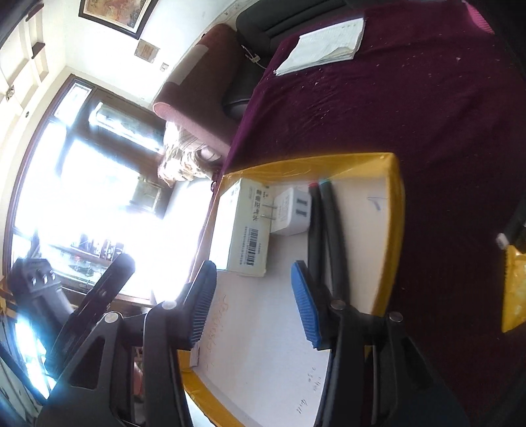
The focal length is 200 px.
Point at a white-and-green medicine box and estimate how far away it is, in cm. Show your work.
Position in the image: (236, 227)
Opposite edges: (236, 272), (252, 180)
Apparent size = √((252 − 236)² + (272 − 180)²) = 93 px
Actual size ≈ 9.9 cm
Depth = focal length × actual size / apparent size = 200 × 9.9 / 93 = 21.3 cm
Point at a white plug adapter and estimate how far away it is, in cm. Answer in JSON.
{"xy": [292, 213], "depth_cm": 19.1}
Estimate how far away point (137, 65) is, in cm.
163.2
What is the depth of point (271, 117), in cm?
31.7
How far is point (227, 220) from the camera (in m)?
0.21
